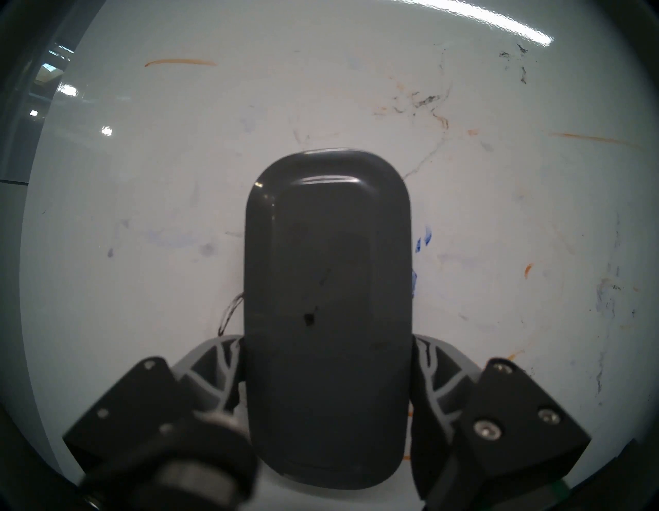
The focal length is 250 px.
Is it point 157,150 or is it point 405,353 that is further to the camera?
point 157,150

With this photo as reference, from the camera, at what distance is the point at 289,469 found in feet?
0.30

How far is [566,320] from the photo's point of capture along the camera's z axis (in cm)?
10.0

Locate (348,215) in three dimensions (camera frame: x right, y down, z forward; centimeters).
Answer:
(0.8, -1.4, 8.8)

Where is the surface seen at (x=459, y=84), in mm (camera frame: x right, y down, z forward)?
(60, -77, 102)

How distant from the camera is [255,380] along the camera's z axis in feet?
0.31

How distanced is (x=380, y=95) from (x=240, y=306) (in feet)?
0.37

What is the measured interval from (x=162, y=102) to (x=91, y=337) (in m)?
0.14

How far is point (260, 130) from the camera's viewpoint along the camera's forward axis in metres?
0.11

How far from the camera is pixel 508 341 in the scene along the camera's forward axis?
0.336 ft

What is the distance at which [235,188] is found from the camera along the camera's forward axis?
0.362 feet

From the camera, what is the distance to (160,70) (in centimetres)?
11.3

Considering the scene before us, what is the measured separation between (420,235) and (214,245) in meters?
0.09

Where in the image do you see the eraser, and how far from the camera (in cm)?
[326, 284], 8.8 cm

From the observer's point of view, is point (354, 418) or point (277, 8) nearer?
point (354, 418)

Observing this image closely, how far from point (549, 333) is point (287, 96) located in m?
0.16

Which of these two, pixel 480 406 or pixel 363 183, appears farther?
pixel 363 183

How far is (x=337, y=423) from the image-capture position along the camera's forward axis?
8.7cm
